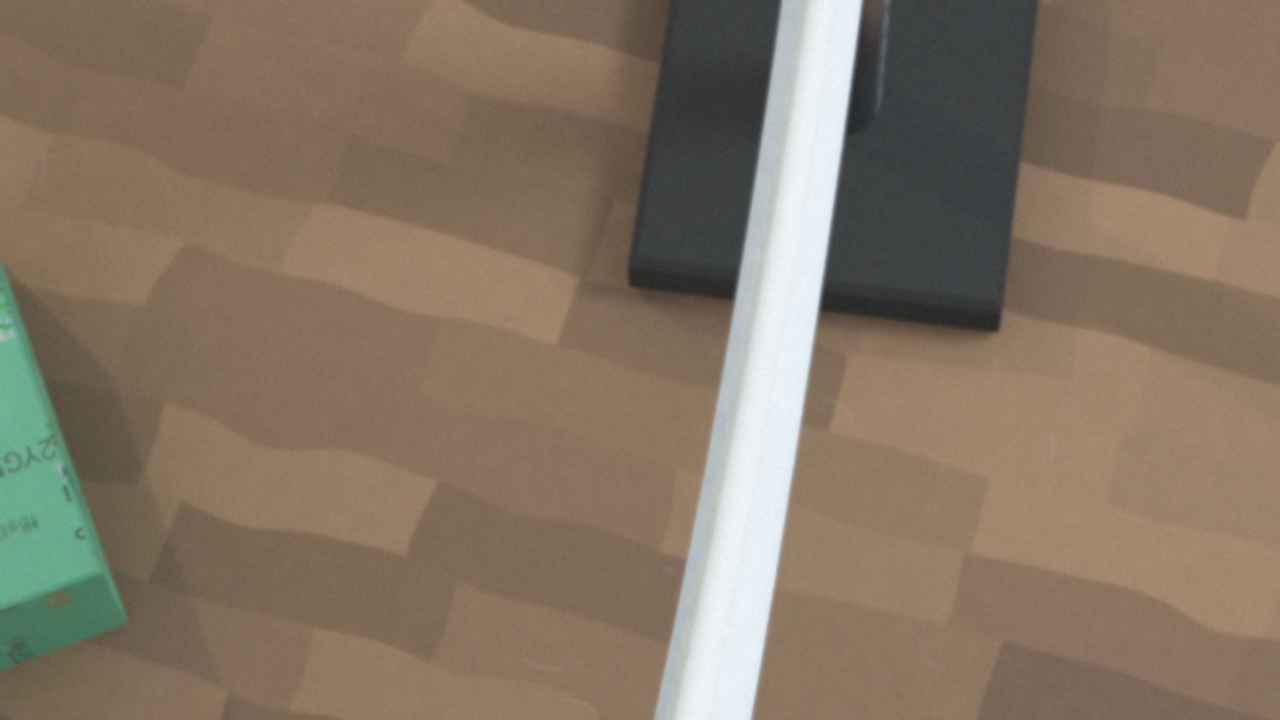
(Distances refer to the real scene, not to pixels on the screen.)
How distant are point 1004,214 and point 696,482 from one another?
91mm

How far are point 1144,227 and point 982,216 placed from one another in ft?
0.13

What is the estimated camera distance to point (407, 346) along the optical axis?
778 mm

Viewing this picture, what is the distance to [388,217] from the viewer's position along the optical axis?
79.1cm

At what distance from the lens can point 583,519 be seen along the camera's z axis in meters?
0.76

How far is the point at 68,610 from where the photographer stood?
734 millimetres

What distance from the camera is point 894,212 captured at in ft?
2.53

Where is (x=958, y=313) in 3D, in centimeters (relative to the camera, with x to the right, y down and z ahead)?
(7.1, -1.0, 76.7)

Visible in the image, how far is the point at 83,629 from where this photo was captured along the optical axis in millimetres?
747

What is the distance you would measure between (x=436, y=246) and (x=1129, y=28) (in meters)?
0.17

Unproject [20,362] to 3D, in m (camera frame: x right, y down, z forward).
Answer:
(-0.133, 0.001, 0.741)

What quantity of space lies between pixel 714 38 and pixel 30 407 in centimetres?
17.7

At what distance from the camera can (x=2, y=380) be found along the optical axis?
0.74 m

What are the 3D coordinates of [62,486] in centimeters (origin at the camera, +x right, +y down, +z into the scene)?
(-12.2, 2.7, 73.0)

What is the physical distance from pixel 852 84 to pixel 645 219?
56mm

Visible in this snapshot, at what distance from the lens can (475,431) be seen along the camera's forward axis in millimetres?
770

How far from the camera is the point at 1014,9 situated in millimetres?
790

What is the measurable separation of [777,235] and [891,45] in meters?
0.24
